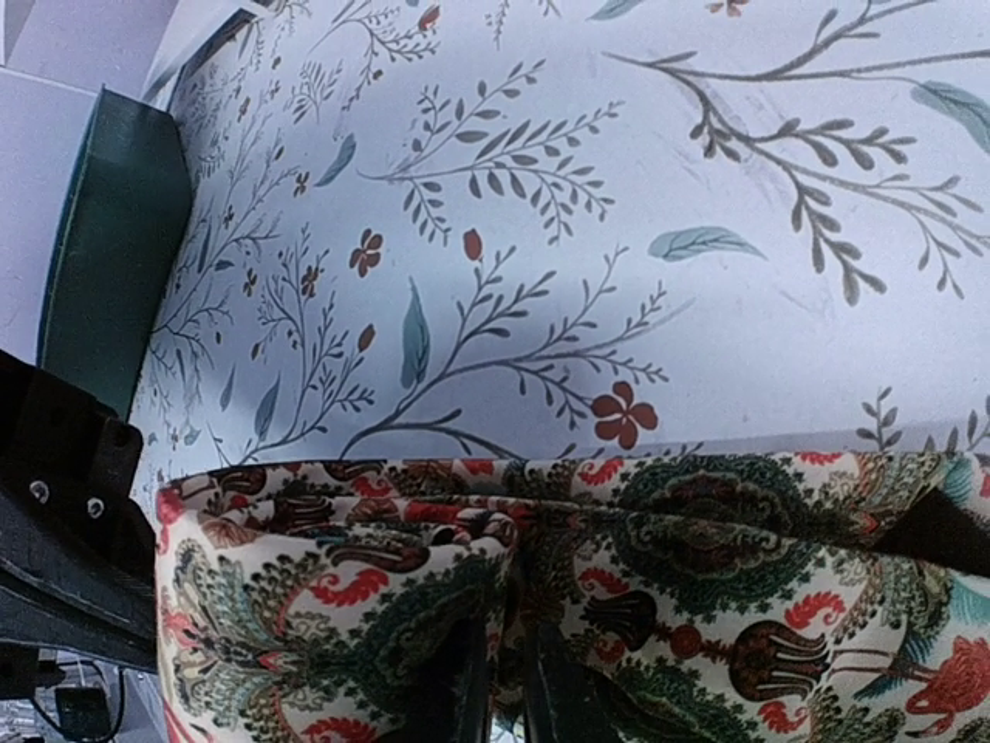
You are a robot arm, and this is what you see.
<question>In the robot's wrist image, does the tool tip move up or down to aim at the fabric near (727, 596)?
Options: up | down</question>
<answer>up</answer>
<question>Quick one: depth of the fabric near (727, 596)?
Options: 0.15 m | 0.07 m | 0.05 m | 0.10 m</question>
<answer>0.07 m</answer>
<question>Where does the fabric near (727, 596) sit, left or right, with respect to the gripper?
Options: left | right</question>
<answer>right</answer>
